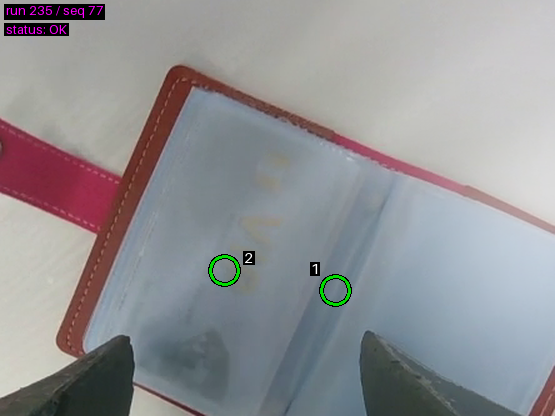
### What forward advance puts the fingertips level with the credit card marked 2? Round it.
approximately 2 centimetres

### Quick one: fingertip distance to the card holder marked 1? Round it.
approximately 3 centimetres

